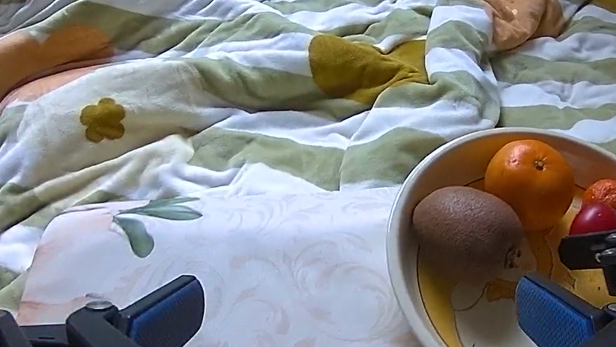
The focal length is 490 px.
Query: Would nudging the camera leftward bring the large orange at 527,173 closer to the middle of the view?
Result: no
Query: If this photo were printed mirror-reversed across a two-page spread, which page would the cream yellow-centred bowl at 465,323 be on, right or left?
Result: left
